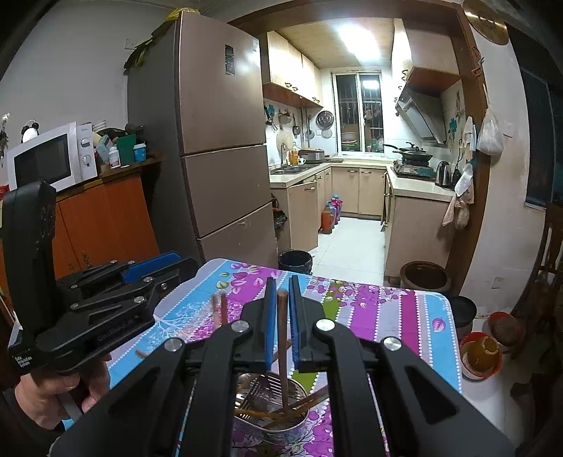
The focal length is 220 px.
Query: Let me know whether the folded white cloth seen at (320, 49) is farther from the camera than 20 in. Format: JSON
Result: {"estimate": null}
